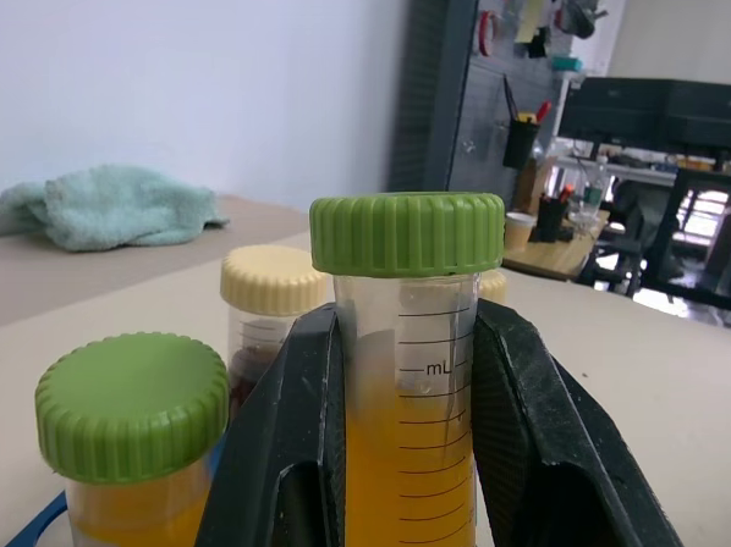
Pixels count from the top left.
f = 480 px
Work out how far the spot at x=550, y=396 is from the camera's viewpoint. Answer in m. 0.065 m
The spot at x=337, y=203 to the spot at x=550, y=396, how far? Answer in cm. 4.1 cm
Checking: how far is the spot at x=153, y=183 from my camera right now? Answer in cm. 52.2 cm
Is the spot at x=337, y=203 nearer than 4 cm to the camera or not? No
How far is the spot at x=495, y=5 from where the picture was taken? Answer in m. 1.064 m
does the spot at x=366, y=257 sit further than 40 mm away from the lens Yes
